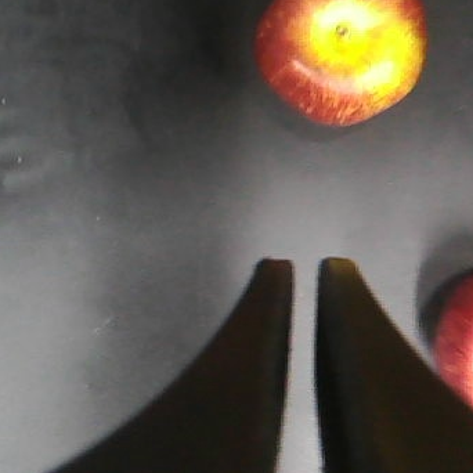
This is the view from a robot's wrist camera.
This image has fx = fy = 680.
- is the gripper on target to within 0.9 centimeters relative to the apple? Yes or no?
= No.
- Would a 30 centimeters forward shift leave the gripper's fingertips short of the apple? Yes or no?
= No.
